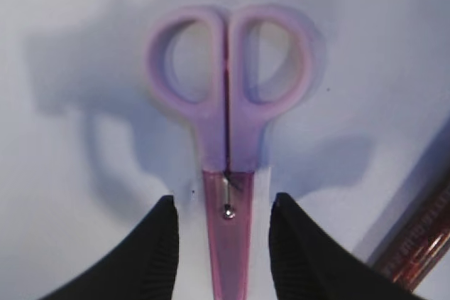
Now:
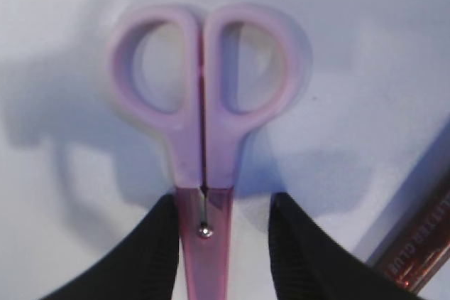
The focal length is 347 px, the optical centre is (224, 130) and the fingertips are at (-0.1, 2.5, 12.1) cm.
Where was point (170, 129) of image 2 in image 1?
[197, 118]
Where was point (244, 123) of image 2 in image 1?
[264, 112]
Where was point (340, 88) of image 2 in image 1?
[351, 80]
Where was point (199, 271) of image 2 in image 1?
[221, 250]
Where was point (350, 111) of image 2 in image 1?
[360, 102]
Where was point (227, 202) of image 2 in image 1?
[249, 186]
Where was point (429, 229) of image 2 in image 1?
[433, 218]
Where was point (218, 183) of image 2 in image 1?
[240, 168]
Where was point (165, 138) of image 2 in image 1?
[192, 126]
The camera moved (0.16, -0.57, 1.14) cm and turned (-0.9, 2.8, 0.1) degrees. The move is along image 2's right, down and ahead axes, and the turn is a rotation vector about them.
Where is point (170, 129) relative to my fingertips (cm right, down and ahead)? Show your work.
Match in image 1: (197, 118)
Lens distortion: small
Without the rotation = (197, 118) rotated by (0.9, -2.8, -0.1) degrees = (180, 113)
Shift in y = 113 − 129 = -16 px
Pixels from centre = 113 − 130 = -17 px
Depth = (focal length × move down − pixels from centre × move ahead) / shift = (347 × (-0.57) − (-17) × 1.14) / (-16) = (-197.79 − (-19.38)) / (-16) = -178.41 / (-16) = 11.2 cm
Right of the camera = (x − centre x) × depth / focal length = (170 − 224) × 11.2 / 347 = -1.7 cm
Down from the camera = (y − centre y) × depth / focal length = (129 − 130) × 11.2 / 347 = 0.0 cm
Offset = (right, down, depth) − fingertips = (-1.7, 0.0, 11.2) − (-0.1, 2.5, 12.1) = (-1.6, -2.5, -0.9) cm
Between the fingers? no
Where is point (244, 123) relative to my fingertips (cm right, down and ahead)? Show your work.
Match in image 1: (264, 112)
Lens distortion: small
Without the rotation = (264, 112) rotated by (0.9, -2.8, -0.1) degrees = (247, 107)
Shift in y = 107 − 123 = -16 px
Pixels from centre = 107 − 130 = -23 px
Depth = (focal length × move down − pixels from centre × move ahead) / shift = (347 × (-0.57) − (-23) × 1.14) / (-16) = (-197.79 − (-26.22)) / (-16) = -171.57 / (-16) = 10.7 cm
Right of the camera = (x − centre x) × depth / focal length = (244 − 224) × 10.7 / 347 = 0.6 cm
Down from the camera = (y − centre y) × depth / focal length = (123 − 130) × 10.7 / 347 = -0.2 cm
Offset = (right, down, depth) − fingertips = (0.6, -0.2, 10.7) − (-0.1, 2.5, 12.1) = (0.7, -2.7, -1.4) cm
Between the fingers? no
